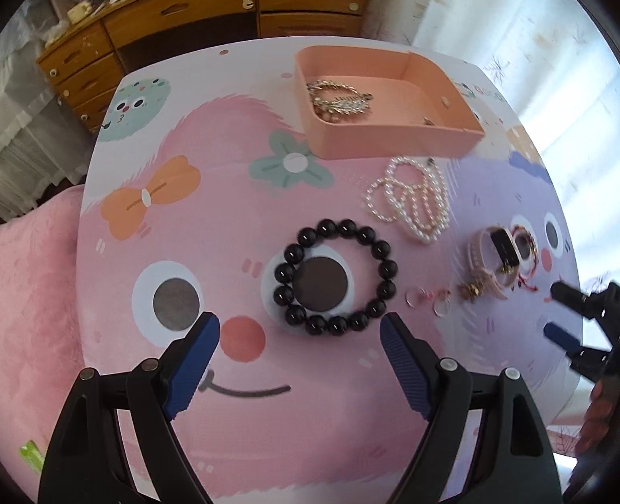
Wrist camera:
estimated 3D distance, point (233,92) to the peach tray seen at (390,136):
17.7 centimetres
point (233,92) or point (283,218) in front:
Point (283,218)
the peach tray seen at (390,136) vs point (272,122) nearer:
The peach tray seen at (390,136)
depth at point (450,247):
19.9 centimetres
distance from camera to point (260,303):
17.4 centimetres
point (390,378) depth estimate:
16.8 centimetres
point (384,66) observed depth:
22.6 centimetres
